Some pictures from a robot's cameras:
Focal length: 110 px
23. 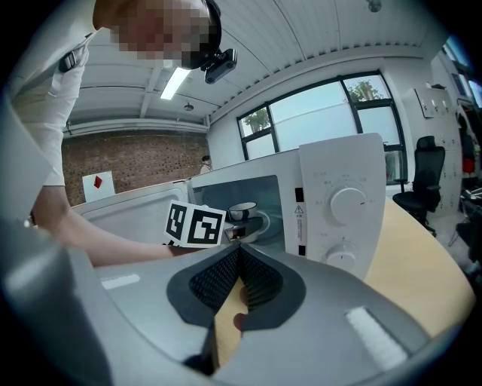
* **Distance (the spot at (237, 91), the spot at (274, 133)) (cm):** 129
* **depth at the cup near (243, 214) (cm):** 25
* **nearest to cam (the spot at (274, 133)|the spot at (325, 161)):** spot at (325, 161)
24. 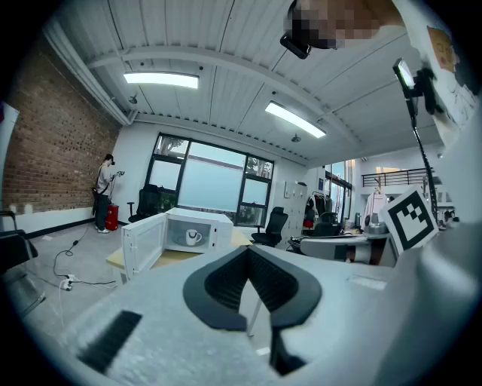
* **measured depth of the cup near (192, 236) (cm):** 69
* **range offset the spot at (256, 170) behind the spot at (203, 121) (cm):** 89
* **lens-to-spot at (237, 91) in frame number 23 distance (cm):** 208
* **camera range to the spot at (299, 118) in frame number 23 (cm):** 194
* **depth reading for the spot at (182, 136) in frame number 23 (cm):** 272
